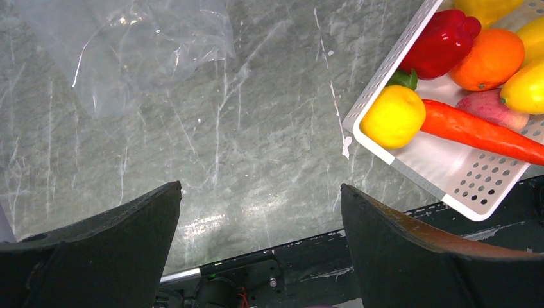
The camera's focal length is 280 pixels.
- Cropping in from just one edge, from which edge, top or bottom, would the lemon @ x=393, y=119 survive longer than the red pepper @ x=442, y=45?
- Top.
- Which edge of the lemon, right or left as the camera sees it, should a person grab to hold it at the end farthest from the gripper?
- Right.
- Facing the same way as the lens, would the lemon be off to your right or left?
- Right.
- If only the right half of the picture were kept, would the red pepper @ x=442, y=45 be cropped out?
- No.
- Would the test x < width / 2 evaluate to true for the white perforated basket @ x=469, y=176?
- No.
